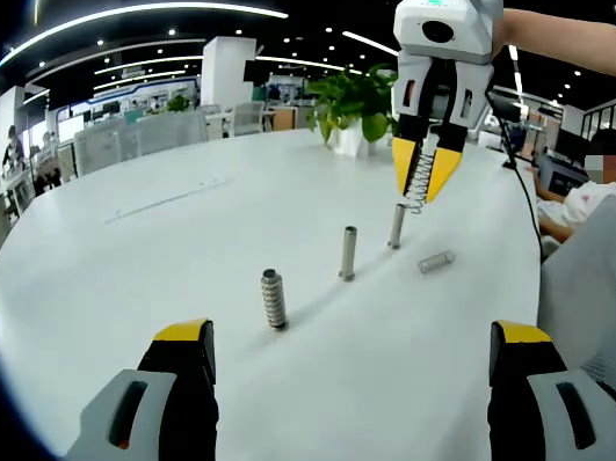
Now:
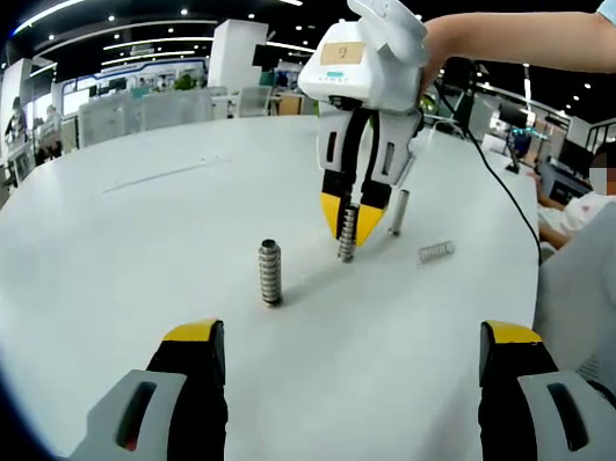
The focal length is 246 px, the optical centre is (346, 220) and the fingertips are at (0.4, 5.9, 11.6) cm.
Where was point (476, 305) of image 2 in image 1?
[478, 311]
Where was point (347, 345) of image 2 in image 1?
[353, 362]
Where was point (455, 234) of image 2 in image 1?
[455, 242]
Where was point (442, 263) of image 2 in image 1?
[443, 272]
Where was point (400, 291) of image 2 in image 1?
[403, 305]
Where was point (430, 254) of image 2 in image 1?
[431, 265]
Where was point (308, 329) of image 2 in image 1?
[313, 350]
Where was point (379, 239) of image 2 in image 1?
[380, 254]
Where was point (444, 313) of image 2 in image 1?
[448, 322]
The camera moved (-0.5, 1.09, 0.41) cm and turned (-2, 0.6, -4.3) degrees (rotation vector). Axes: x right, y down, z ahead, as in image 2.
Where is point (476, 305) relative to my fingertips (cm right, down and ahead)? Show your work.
Match in image 1: (478, 311)
Lens distortion: too large to triangulate
Depth ≈ 20.8 cm
Right of the camera ≈ 12.8 cm
Down from the camera ≈ 8.4 cm
Offset = (right, down, depth) − fingertips = (12.8, 8.4, 20.8) − (0.4, 5.9, 11.6) = (12.4, 2.5, 9.2) cm
Between the fingers? no
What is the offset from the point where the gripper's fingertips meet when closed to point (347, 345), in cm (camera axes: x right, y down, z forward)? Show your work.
Match in image 1: (353, 362)
Lens distortion: too large to triangulate
Depth ≈ 16.0 cm
Right of the camera ≈ 0.1 cm
Down from the camera ≈ 9.0 cm
Offset = (right, down, depth) − fingertips = (0.1, 9.0, 16.0) − (0.4, 5.9, 11.6) = (-0.3, 3.1, 4.4) cm
Between the fingers? no
